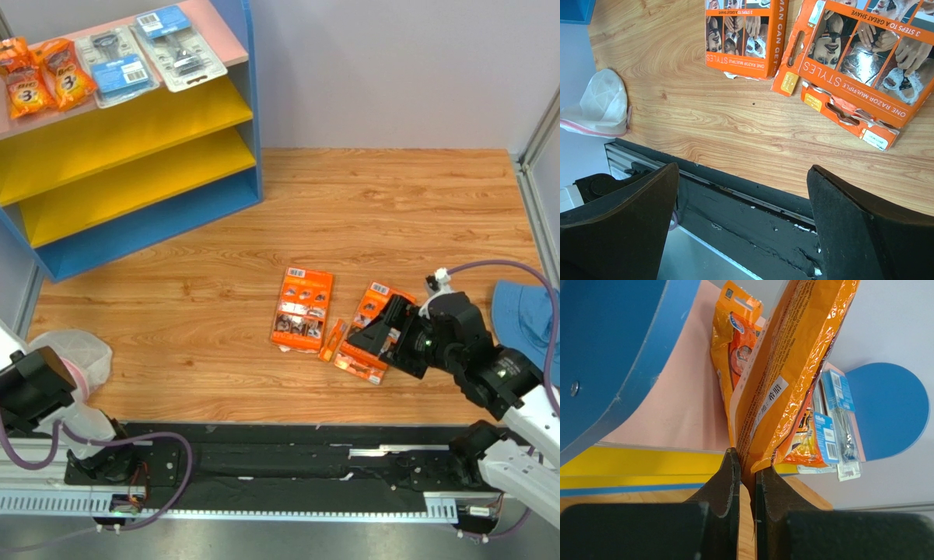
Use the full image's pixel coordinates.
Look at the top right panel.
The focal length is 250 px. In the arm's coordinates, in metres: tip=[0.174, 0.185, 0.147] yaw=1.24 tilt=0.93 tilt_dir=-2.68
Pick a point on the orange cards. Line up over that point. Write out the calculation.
Orange cards: pixel (877, 58)
Going straight down, the gripper lands at: (839, 126)
Gap right in the picture ≈ 0.034 m
Gap up in the picture ≈ 0.062 m
Picture right, in the arm's axes = (cos(yaw), sin(yaw)) = (cos(1.24), sin(1.24)) = (0.325, 0.946)
Picture up, in the arm's axes = (-sin(yaw), cos(yaw)) = (-0.946, 0.325)
Move = gap right · picture right + gap up · picture up = 0.034 · (0.325, 0.946) + 0.062 · (-0.946, 0.325) = (-0.048, 0.052) m
New position = tip + move = (0.174, 0.185) + (-0.048, 0.052) = (0.126, 0.237) m
Length of the move = √((-0.048)² + 0.052²) = 0.071 m
Lined up already (within 0.02 m)? 0.071 ≥ 0.02, so no
